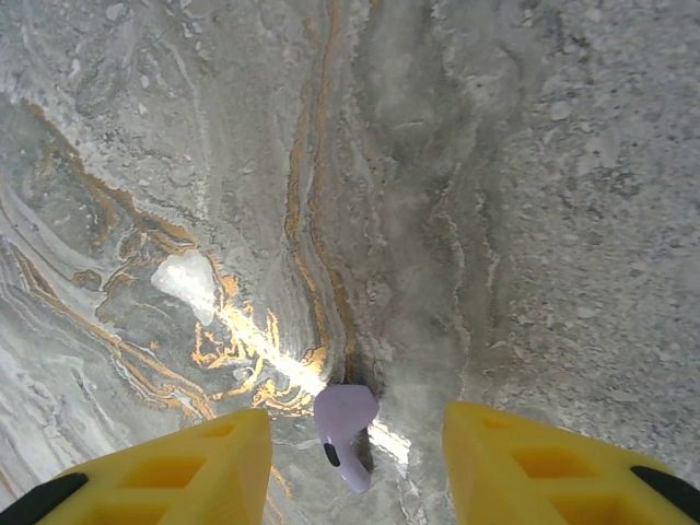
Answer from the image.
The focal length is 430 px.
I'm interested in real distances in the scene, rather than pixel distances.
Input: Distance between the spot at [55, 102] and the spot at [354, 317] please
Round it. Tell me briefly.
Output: approx 4 inches
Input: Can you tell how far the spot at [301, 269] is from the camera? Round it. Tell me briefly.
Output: I'd say 4 inches.
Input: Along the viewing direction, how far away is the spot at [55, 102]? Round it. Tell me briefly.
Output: 5 inches from the camera.
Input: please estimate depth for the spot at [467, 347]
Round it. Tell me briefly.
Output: The camera is 4 inches from the spot at [467, 347].
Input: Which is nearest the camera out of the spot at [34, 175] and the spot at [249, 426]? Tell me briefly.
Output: Should be the spot at [249, 426].
